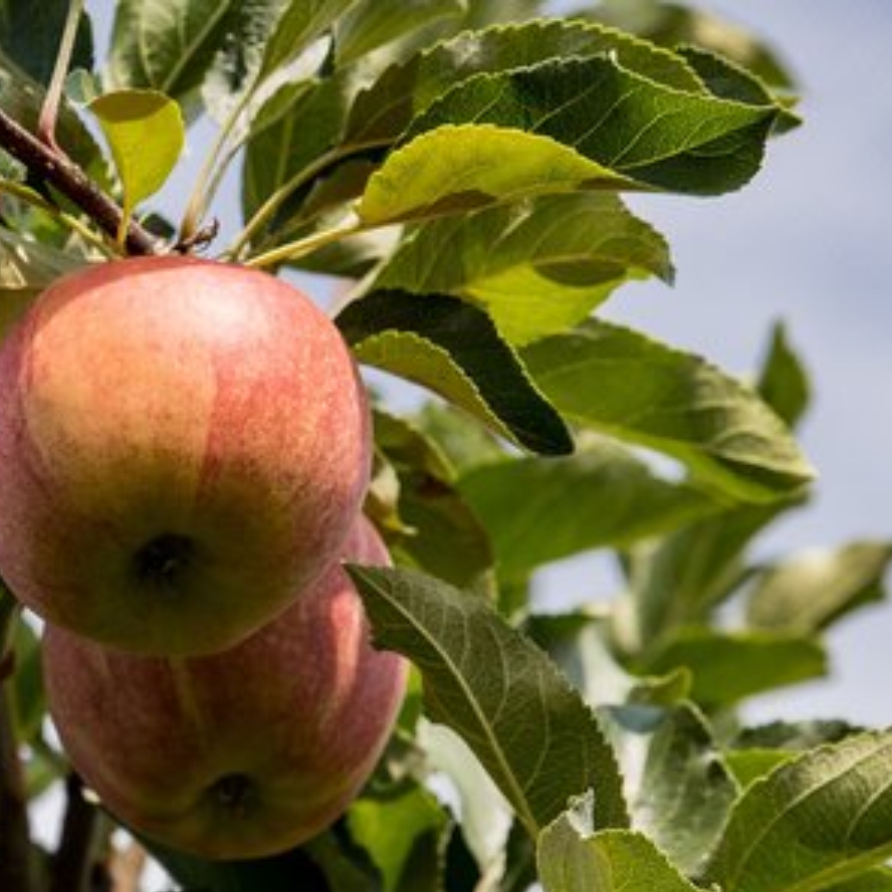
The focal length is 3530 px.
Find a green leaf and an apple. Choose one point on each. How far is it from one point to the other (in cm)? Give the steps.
Green leaf: pixel (619, 122), depth: about 65.3 cm
Apple: pixel (167, 453), depth: about 62.6 cm
Gap across the image: about 10.4 cm
Depth gap = 65.3 - 62.6 = 2.7 cm
Distance = sqrt(gap across the image^2 + depth gap^2) = sqrt(10.4^2 + 2.7^2) = 10.7 cm
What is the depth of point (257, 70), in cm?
74.6
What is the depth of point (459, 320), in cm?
69.2
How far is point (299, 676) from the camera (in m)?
0.692
